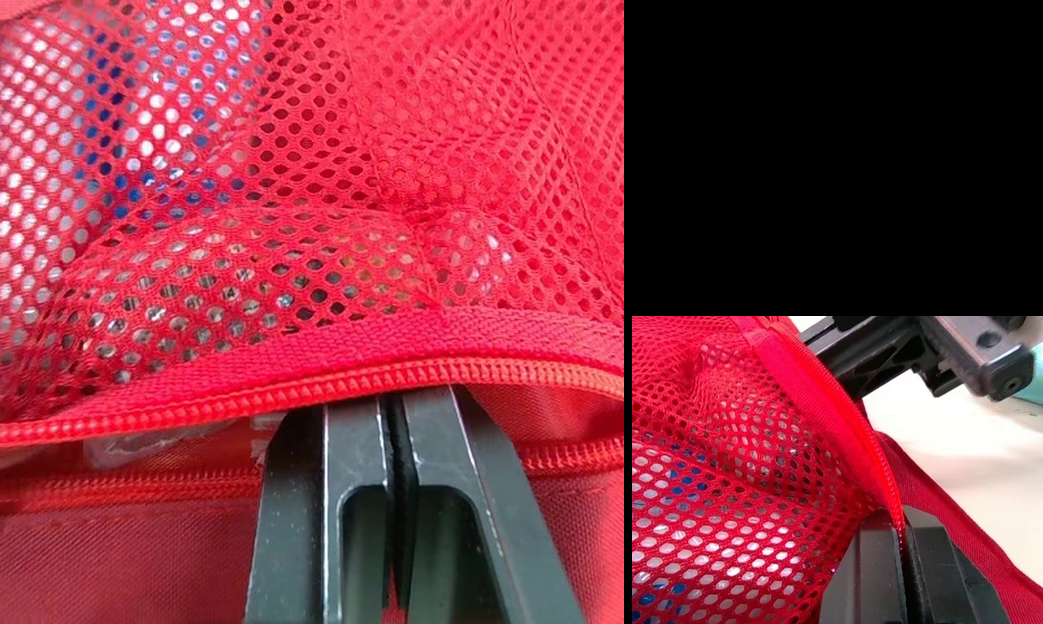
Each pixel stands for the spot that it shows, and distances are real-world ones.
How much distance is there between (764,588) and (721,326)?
106mm

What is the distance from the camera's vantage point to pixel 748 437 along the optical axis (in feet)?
0.351

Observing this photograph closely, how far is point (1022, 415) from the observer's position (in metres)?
0.216

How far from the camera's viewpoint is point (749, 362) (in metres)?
0.123

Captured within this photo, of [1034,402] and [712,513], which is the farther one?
[1034,402]

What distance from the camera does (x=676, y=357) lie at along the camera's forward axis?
0.403 ft

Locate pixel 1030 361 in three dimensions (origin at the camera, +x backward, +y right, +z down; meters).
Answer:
(-0.081, 0.048, -0.027)

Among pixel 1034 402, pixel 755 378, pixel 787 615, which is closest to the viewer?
pixel 787 615

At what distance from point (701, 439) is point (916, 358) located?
0.252 ft

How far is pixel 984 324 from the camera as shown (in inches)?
3.53

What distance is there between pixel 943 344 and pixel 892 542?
62 millimetres

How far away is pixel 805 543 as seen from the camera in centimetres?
9.8

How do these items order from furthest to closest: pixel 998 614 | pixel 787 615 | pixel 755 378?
1. pixel 755 378
2. pixel 787 615
3. pixel 998 614

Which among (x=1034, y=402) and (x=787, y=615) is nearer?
(x=787, y=615)

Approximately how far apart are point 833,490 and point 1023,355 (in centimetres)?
6.1

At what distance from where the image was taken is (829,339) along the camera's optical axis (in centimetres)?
11.4

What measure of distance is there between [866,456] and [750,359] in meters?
0.059

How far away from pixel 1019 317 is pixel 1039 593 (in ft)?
0.307

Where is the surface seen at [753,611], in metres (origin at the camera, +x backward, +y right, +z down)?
(-0.086, -0.021, 0.036)

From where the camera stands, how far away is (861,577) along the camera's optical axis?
0.204ft

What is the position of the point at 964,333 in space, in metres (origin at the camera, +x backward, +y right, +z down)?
(-0.091, 0.034, -0.037)

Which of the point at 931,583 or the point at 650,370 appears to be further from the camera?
the point at 650,370

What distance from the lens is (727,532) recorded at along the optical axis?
9.5cm
